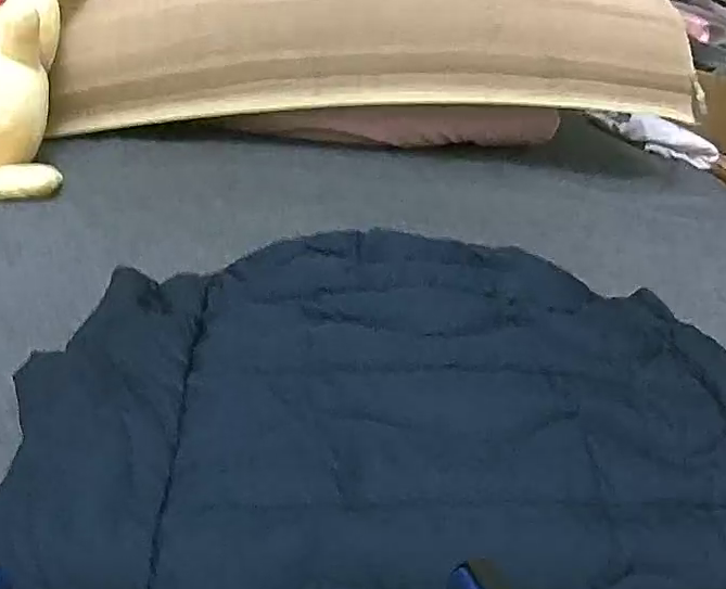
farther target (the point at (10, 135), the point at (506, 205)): The point at (506, 205).
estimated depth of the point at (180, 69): 78 cm.
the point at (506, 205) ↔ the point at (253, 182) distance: 28 cm.
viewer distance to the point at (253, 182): 71 cm.
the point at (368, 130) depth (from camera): 88 cm.
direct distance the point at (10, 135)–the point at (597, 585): 66 cm.
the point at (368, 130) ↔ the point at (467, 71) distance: 16 cm.
